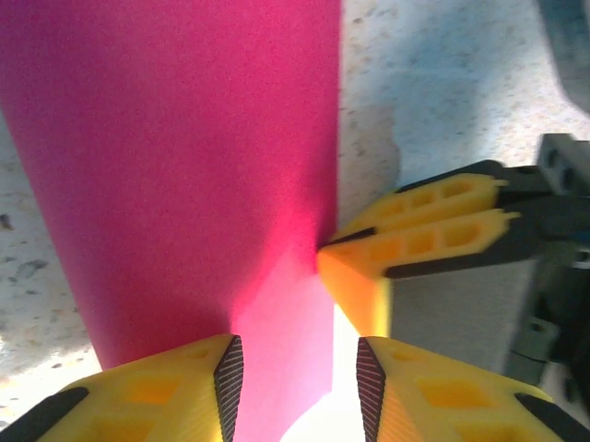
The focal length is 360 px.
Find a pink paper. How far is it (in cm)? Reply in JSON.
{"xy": [172, 123], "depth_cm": 8.1}
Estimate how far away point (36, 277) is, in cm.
8.0
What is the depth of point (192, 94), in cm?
8.2
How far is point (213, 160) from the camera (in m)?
0.091
